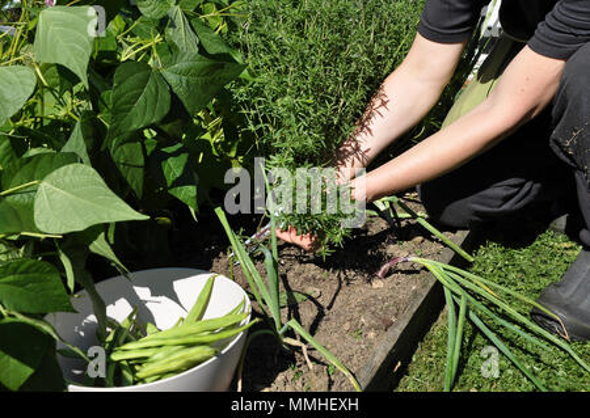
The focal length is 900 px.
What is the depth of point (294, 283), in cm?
145.5
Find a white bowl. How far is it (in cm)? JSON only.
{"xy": [159, 311], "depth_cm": 127.7}
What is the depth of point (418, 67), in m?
1.52
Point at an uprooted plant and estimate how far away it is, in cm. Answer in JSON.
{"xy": [273, 298], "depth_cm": 123.3}
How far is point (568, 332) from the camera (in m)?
1.45
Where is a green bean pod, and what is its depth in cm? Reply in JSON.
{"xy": [189, 338], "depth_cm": 113.2}
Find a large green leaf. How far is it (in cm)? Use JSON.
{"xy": [78, 201], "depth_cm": 102.4}
